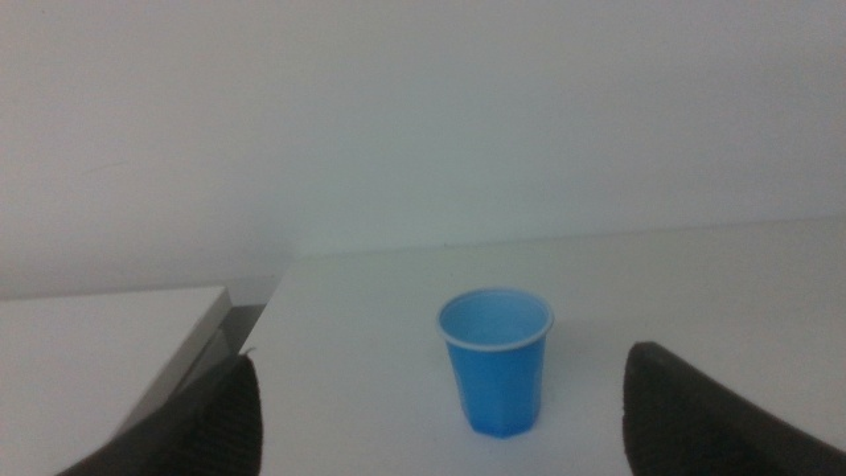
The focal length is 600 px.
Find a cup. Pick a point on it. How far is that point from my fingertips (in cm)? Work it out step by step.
Where the fingertips would meet: at (448, 384), depth ≈ 11.9 cm
Cup: at (496, 361), depth ≈ 33.9 cm
Forward = object depth − fingertip depth = 33.9 − 11.9 = 22.0 cm
Right of the fingertips ≈ 3.4 cm
Down from the fingertips ≈ 4.0 cm
Total distance = √(forward² + right² + down²) = √(22.0² + 3.4² + 4.0²) = 22.6 cm
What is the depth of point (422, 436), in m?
0.382
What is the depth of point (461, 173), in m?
0.614
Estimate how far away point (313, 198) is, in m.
0.635
